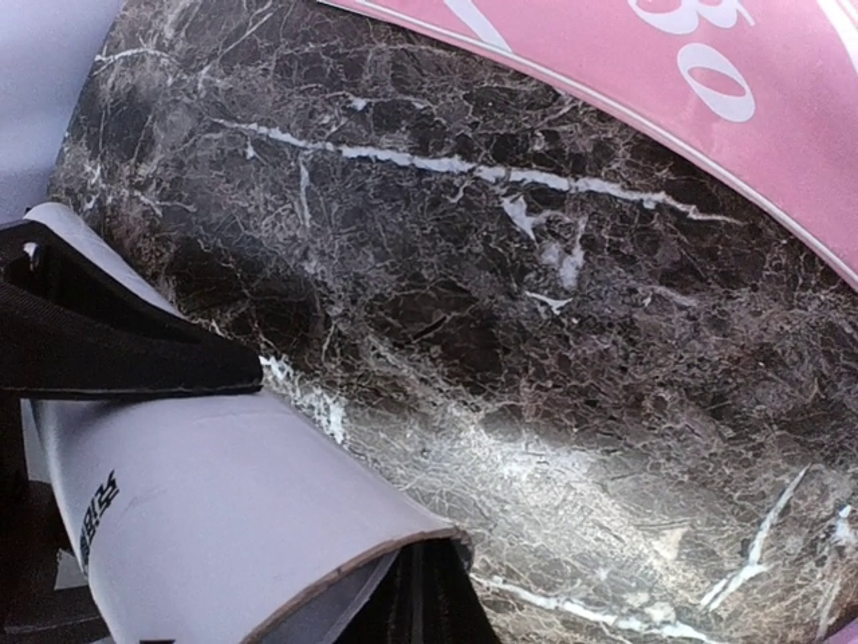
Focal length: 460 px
**Is the pink cover located at (743,86) leftward or rightward of the gripper?**
right

**If I want the jaws centered on the pink cover located at (743,86) vertically in the wrist view, how far up or down do I go in cm? No need to be exact.**
11 up

**Need depth of the pink cover located at (743,86) from the camera. Give it in cm. No need to be exact. Number only.**
12

